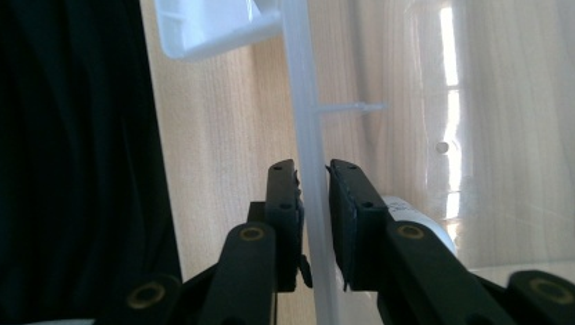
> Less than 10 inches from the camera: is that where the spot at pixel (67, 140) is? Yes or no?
yes
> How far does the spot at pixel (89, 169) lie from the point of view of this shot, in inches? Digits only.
7.1
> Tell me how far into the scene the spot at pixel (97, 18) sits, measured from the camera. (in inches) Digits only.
6.8
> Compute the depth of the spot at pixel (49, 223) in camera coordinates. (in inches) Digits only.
6.8
